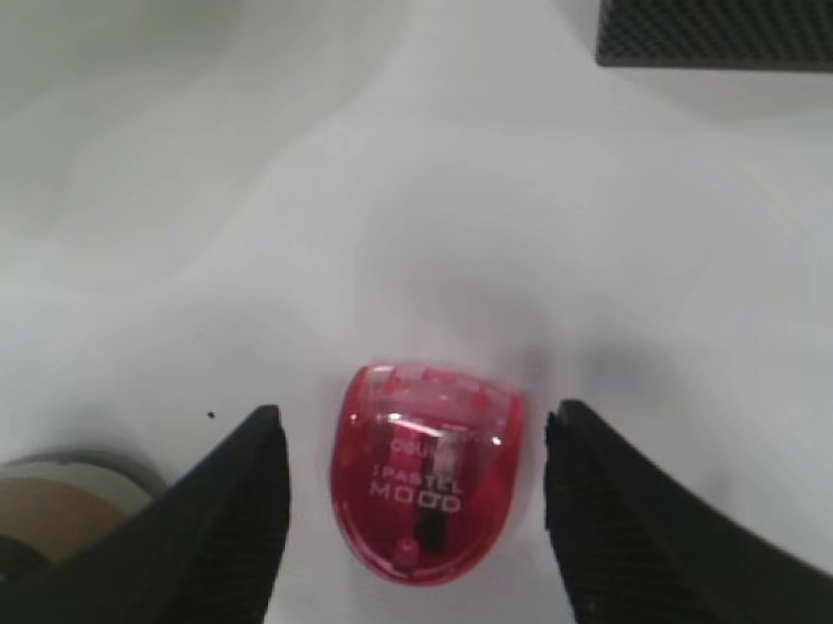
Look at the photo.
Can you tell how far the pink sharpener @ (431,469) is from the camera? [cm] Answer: 12.1 cm
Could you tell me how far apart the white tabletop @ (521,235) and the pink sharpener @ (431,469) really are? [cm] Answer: 5.3 cm
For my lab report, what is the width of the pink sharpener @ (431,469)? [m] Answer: 0.035 m
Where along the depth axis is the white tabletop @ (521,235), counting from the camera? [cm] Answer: 13.9 cm
